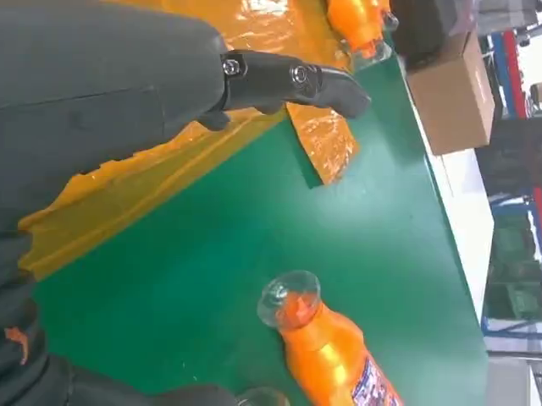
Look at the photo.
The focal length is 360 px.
Depth check: is pixel 534,292 in front of pixel 403,387 from the camera's point of view? (Y/N)
=> N
Which is nearer to the camera, would you say: pixel 54,316 or pixel 406,17?
=> pixel 54,316
Can you see whether pixel 418,84 or pixel 192,360 is farther from the camera?
=> pixel 418,84
I'm checking: pixel 472,119 further than 33 cm from the camera? (Y/N)
=> Y
